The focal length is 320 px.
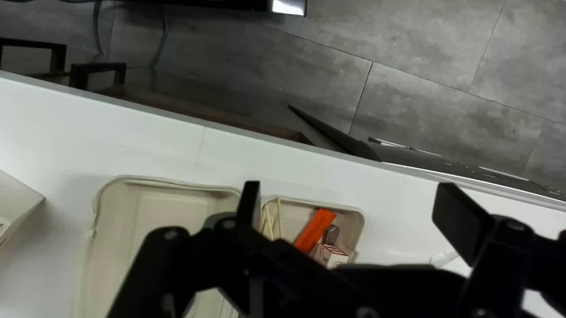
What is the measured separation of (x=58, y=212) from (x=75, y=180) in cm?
4.3

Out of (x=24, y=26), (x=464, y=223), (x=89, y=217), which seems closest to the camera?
(x=464, y=223)

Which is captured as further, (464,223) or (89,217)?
(89,217)

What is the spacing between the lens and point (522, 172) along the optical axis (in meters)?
1.506

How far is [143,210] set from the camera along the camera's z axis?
37.6 centimetres

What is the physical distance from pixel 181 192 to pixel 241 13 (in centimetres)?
95.4

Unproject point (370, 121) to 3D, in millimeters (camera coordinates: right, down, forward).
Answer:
(351, -158, 1323)

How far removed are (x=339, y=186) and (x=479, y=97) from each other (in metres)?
1.246

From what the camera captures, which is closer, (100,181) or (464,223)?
(464,223)

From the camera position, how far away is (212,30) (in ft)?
3.785

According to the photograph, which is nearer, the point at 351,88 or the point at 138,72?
the point at 138,72

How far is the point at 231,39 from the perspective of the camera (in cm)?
117.0

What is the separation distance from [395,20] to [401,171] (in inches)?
39.42

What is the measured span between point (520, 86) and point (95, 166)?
1.620 meters

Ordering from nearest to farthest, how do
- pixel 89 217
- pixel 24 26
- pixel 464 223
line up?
pixel 464 223, pixel 89 217, pixel 24 26

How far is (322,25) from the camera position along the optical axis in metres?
1.198

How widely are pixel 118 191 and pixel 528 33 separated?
1.623 m

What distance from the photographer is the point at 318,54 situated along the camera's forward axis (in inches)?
48.20

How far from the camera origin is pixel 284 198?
0.373 meters

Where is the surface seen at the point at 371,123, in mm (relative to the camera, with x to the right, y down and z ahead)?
(353, -150, 1326)

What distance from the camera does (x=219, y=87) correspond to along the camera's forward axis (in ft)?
3.957

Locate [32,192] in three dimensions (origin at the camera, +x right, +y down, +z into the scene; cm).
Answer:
(-27.6, 3.6, 35.6)

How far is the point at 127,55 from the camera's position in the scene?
114.1cm
